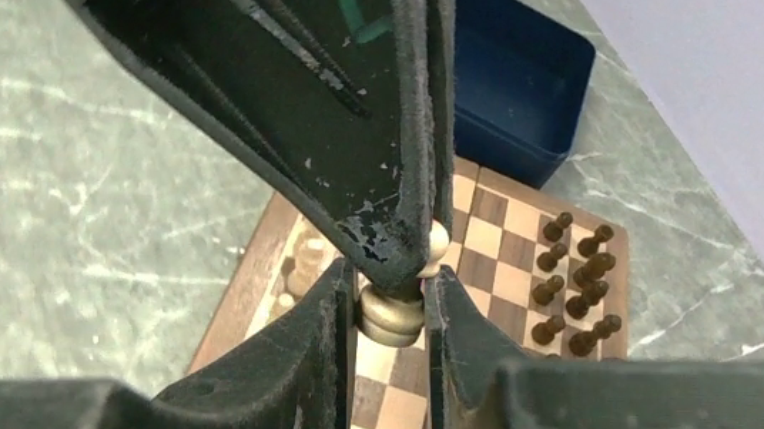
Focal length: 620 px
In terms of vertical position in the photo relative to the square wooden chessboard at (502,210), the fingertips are further down.
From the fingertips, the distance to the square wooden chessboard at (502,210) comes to 35.9 centimeters.
